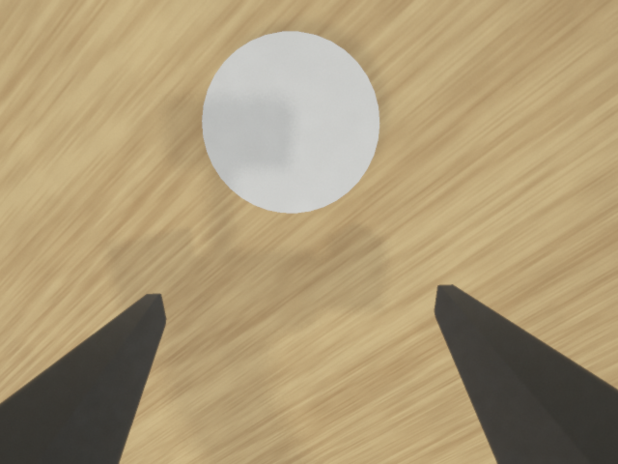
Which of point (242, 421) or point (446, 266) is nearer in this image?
point (446, 266)

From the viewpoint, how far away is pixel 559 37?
199 mm

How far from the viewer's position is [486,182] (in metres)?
0.227

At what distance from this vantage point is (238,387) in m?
0.288

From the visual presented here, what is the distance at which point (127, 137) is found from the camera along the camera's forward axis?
8.57 inches

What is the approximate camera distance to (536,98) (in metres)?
0.210

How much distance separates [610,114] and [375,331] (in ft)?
0.565

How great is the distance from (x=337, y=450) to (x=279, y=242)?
0.180m

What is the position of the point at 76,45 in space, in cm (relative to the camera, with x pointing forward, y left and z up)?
(19.9, 11.9, 9.5)

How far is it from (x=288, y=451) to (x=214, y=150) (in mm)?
238

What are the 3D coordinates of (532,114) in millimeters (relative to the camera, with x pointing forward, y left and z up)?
(213, -113, 59)

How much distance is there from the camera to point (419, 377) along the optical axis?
28.1cm

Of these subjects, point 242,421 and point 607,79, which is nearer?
point 607,79

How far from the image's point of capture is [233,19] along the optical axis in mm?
195

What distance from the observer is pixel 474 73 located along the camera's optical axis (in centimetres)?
20.5

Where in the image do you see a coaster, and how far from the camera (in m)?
(291, 122), 0.210 m

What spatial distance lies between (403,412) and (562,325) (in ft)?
0.391
